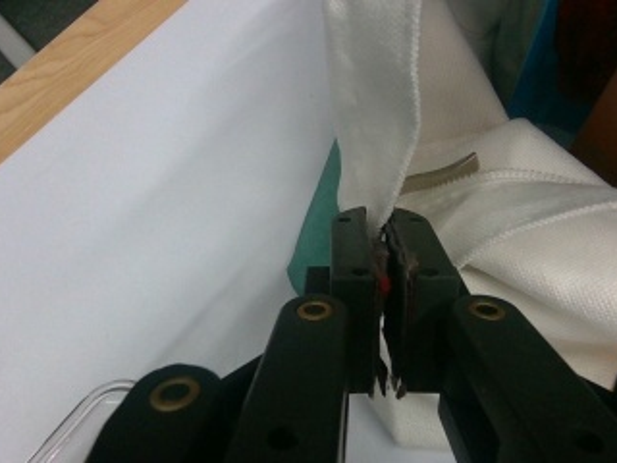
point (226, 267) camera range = 7.2 inches
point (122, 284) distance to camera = 7.5 inches
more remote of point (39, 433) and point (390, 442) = Point (39, 433)
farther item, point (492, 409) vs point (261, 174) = Point (261, 174)
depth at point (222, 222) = 7.5 inches
